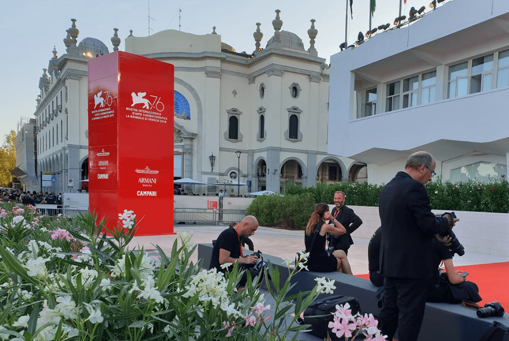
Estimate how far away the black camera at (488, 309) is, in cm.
321.3
